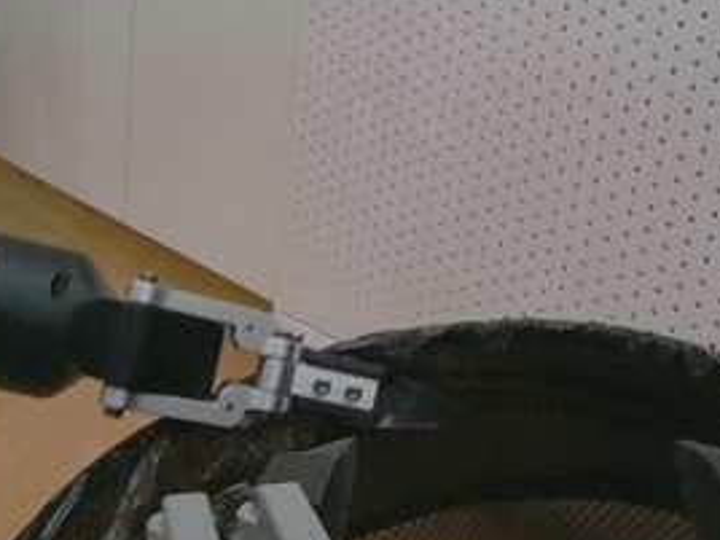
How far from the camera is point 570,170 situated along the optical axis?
76.4 cm

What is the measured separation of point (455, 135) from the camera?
85.3cm

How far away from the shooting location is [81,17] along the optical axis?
1416 mm

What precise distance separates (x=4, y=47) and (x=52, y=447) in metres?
0.820

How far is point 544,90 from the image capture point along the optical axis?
0.773 meters

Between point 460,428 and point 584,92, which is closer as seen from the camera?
point 460,428

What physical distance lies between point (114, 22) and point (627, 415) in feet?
3.769

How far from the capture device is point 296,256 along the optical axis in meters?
1.039

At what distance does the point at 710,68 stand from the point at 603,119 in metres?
0.094

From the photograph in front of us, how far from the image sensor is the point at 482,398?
349mm

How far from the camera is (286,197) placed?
1040 millimetres

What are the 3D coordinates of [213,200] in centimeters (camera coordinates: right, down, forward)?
(-16.4, -8.0, 122.2)

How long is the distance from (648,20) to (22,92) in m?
1.127

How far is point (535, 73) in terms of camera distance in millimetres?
778

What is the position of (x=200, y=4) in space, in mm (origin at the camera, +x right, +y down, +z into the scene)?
(-177, -299, 1194)

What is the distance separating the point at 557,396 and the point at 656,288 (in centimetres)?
40.9

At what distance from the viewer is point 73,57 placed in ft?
4.742

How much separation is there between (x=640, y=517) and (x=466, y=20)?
1.846ft

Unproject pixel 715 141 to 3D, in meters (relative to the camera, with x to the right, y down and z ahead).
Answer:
(0.234, -0.085, 0.670)
